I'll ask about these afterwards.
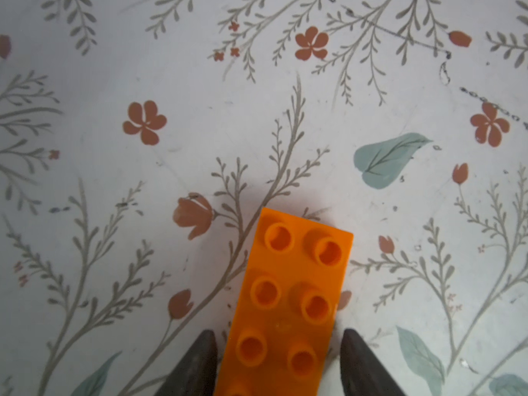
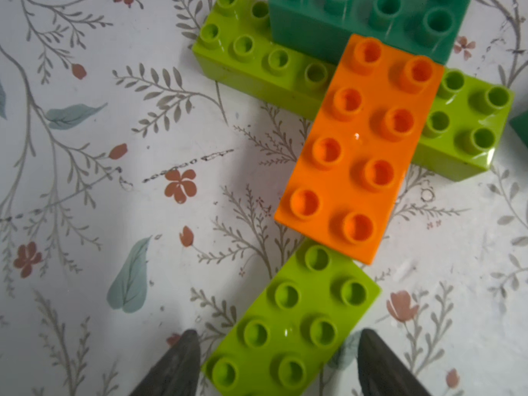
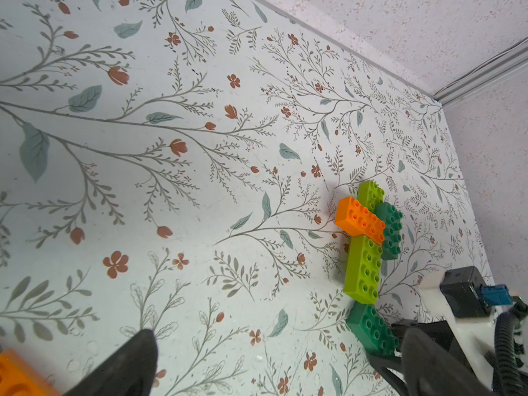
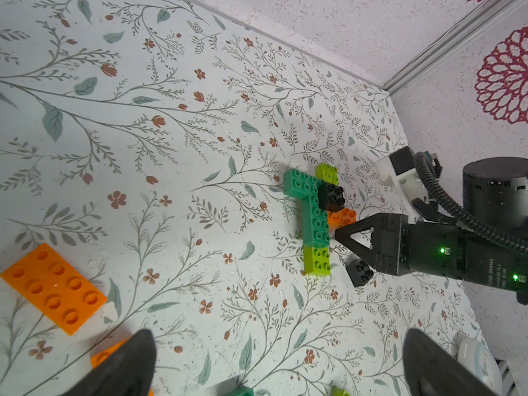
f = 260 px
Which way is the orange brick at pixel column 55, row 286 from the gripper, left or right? Left
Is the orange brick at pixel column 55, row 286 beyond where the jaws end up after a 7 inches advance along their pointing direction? No
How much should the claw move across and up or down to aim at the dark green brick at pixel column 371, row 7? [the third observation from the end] Right: 1.2 inches; up: 4.0 inches
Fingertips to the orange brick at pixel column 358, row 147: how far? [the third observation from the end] 2.8 inches
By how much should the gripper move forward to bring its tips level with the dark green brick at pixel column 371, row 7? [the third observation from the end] 1.8 inches
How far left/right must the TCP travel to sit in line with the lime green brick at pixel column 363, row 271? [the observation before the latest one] Right: 3.5 inches
